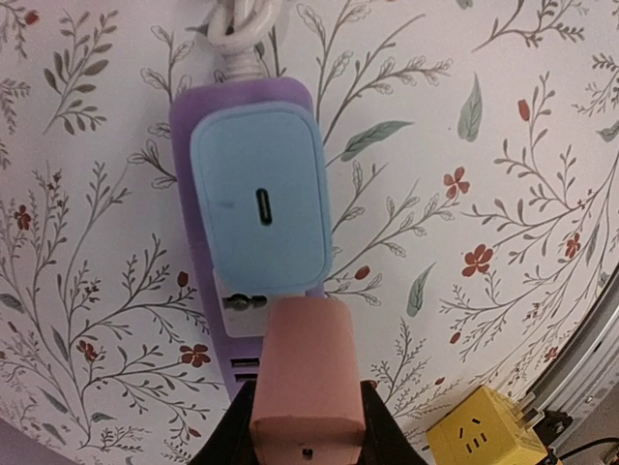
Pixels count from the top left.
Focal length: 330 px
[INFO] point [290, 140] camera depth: 6.4cm
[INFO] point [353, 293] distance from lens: 16.0cm
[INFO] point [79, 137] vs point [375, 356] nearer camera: Point [79, 137]
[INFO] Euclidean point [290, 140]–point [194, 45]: 9.0cm
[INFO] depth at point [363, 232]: 15.0cm
